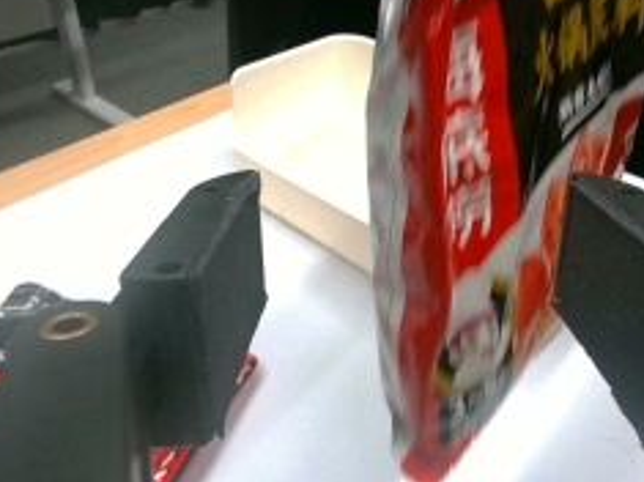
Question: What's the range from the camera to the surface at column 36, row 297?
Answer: Maybe 14.5 inches.

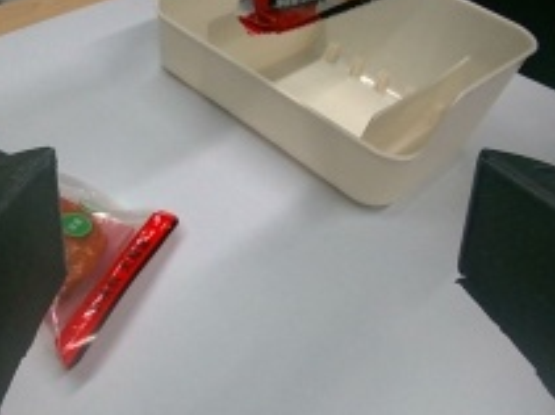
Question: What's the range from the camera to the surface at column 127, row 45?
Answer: Maybe 17.9 inches.

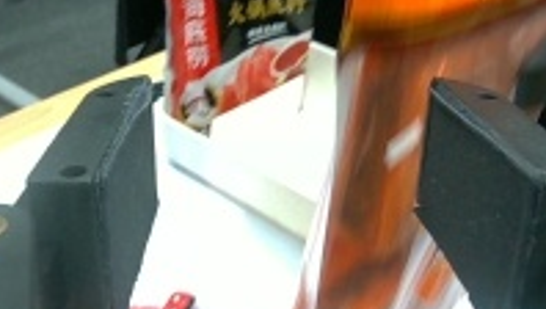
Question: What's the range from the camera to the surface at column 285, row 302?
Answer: Maybe 16.0 inches.

